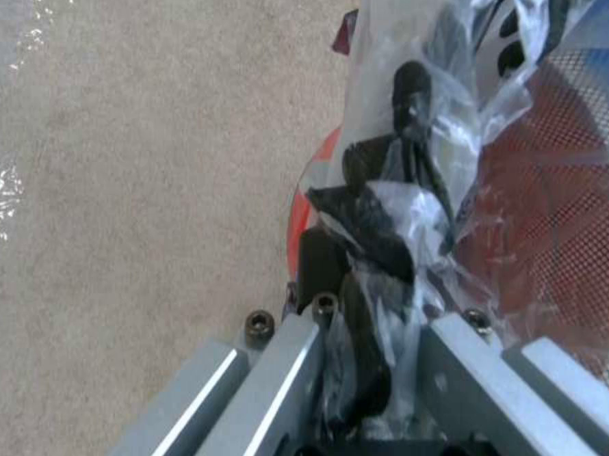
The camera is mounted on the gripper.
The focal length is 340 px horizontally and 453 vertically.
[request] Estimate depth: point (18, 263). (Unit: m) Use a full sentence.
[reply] Seen from the camera, point (18, 263) lies at a depth of 0.338 m.
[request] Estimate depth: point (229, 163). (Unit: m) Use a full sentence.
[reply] Seen from the camera, point (229, 163) lies at a depth of 0.440 m.
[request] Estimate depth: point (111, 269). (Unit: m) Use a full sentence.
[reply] Seen from the camera, point (111, 269) lies at a depth of 0.369 m.
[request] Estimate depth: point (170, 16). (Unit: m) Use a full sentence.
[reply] Seen from the camera, point (170, 16) lies at a depth of 0.434 m.
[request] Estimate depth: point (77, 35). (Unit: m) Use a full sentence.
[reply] Seen from the camera, point (77, 35) lies at a depth of 0.388 m.
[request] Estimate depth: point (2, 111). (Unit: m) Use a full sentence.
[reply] Seen from the camera, point (2, 111) lies at a depth of 0.350 m.
